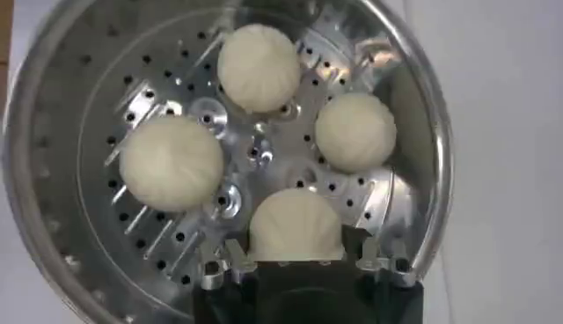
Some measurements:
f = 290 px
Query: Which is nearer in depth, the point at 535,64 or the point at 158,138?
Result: point at 158,138
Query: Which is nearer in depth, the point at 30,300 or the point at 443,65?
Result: point at 30,300
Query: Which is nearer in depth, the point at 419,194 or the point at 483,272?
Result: point at 419,194
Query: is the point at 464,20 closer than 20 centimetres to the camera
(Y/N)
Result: N
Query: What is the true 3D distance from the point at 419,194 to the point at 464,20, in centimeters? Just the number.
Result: 46.7
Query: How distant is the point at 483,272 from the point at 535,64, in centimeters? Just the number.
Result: 40.7
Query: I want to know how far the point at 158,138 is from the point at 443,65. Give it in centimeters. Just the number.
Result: 50.3
